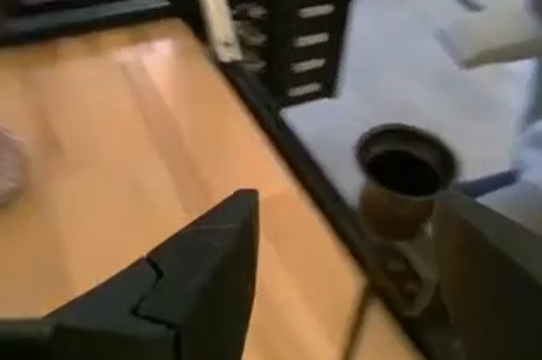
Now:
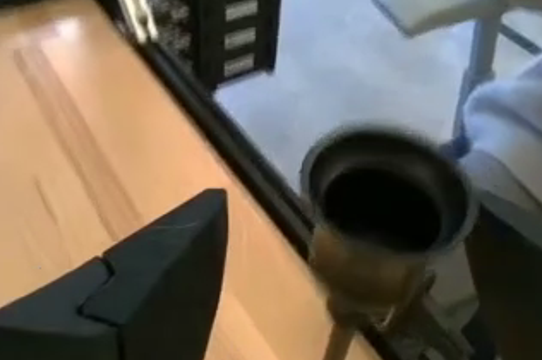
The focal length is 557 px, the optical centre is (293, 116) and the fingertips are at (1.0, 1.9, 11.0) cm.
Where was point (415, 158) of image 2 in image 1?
[424, 146]
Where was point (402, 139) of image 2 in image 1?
[419, 133]
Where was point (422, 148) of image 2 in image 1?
[432, 140]
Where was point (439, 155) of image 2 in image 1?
[440, 144]
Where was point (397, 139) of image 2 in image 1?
[415, 133]
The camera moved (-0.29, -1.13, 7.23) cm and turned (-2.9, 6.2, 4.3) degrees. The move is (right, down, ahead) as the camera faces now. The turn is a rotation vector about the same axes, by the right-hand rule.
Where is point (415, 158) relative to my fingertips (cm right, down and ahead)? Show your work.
Match in image 1: (424, 146)
Lens distortion: small
With the camera's turn undone = (424, 146) rotated by (2.9, -6.2, -4.3) degrees = (362, 110)
Shift in x = 362 - 415 = -53 px
Pixels from centre = 362 - 293 = 69 px
Depth = (focal length × move right - pixels from centre × move ahead) / shift = (557 × (-0.29) - 69 × 7.23) / (-53) = (-161.53 - 498.87) / (-53) = -660.4 / (-53) = 12.5 cm
Right of the camera = (x - centre x) × depth / focal length = (415 - 293) × 12.5 / 557 = 2.7 cm
Down from the camera = (y - centre y) × depth / focal length = (158 - 116) × 12.5 / 557 = 0.9 cm
From the fingertips = (right, down, depth) - fingertips = (2.7, 0.9, 12.5) - (1.0, 1.9, 11.0) = (1.7, -1.0, 1.5) cm
Is that point where the fingertips would close? no
